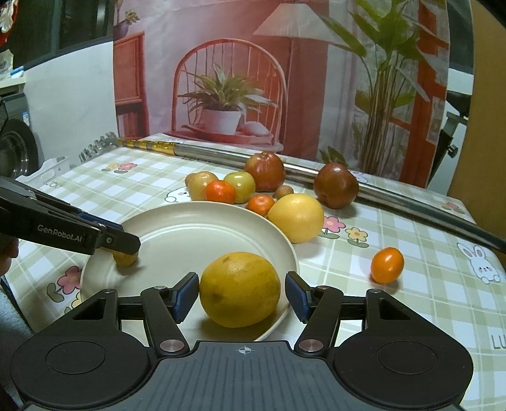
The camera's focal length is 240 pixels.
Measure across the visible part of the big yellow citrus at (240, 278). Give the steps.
Physical span ≈ 4.7 cm
Endpoints: (240, 251), (240, 328)
Span in the image = 328 - 251 = 77 px
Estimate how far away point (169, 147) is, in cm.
52.6
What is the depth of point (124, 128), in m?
0.92
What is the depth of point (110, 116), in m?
1.15
